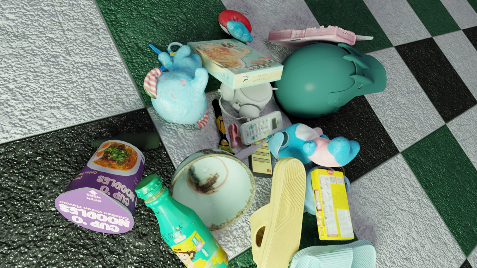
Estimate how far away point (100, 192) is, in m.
0.504
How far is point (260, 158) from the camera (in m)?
0.798
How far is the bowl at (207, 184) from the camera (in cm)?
64.9
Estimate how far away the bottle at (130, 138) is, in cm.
65.0
